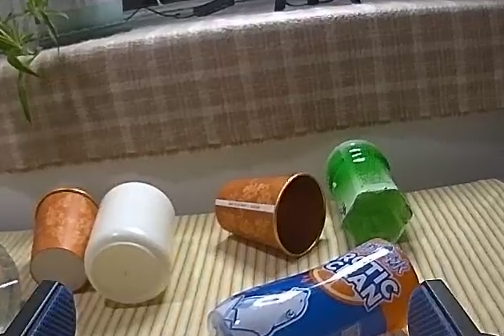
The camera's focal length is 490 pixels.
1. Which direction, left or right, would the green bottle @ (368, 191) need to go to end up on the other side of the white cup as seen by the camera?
left
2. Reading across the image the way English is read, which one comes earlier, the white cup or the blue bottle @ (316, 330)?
the white cup
